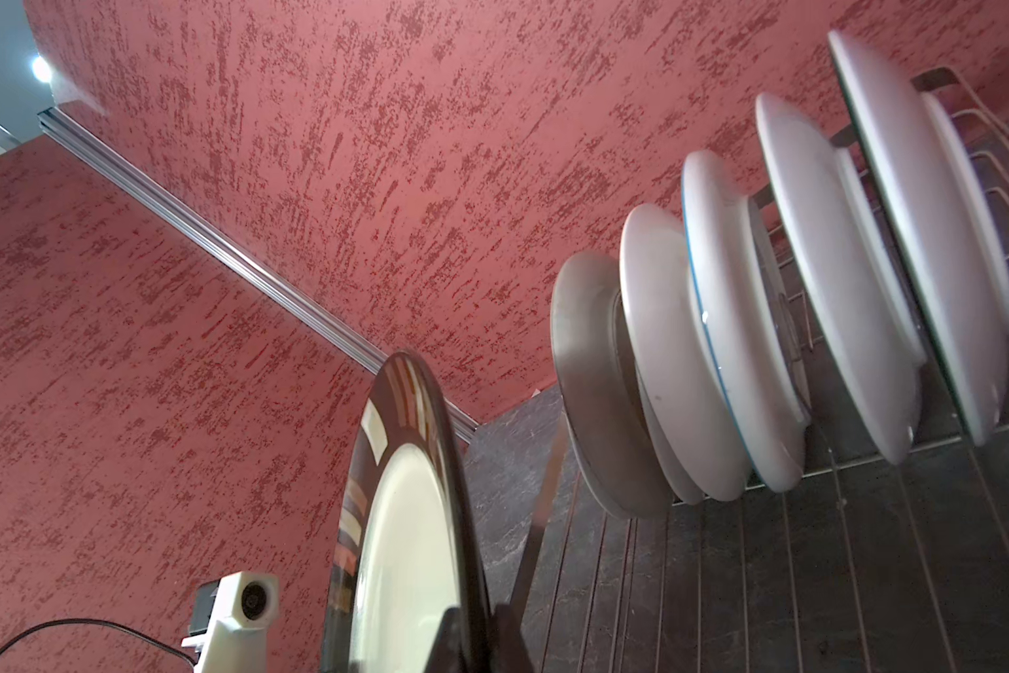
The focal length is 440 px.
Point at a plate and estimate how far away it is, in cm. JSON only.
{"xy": [855, 292], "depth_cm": 18.3}
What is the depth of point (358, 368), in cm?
92.9
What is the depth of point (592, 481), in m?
0.318
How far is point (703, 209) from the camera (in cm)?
21.9
